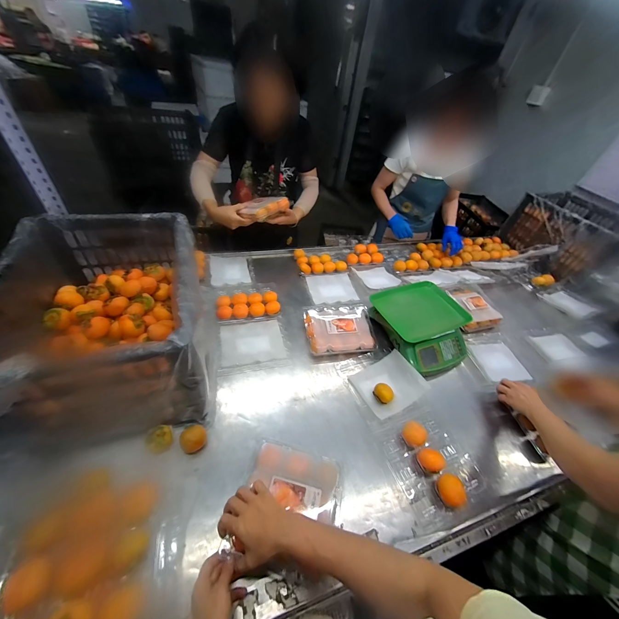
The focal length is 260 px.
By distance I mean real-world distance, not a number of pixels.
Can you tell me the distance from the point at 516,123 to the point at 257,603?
2.487 meters

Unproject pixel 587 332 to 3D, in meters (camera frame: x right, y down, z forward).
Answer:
(1.078, 0.090, 1.012)

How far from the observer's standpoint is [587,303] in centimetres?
120.0

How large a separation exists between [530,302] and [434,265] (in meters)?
0.426

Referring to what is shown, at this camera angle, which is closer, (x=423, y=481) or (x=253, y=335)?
(x=423, y=481)

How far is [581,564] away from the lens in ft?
1.629

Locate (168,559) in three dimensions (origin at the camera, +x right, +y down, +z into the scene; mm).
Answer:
(-243, 429, 447)

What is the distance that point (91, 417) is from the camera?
1.654 feet

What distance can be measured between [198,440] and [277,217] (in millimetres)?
810

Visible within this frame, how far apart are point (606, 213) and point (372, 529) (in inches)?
70.90

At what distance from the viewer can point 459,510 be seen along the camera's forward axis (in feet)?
1.819

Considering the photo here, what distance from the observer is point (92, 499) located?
1.542ft

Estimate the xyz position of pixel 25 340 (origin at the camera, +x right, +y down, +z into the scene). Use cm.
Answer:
(-58.1, 6.3, 53.3)

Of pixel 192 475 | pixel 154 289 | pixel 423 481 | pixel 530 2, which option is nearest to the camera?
pixel 192 475

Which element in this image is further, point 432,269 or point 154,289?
point 432,269

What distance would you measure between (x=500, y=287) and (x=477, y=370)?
0.657 m

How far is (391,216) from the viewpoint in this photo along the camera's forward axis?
130.1cm

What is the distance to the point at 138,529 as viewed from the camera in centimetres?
43.1

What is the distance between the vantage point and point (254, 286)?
99.6 cm

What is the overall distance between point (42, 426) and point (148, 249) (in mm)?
516

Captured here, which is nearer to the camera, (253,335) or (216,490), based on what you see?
(216,490)

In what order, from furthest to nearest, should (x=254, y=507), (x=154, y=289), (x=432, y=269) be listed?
(x=432, y=269), (x=154, y=289), (x=254, y=507)

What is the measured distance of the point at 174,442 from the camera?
22.54 inches
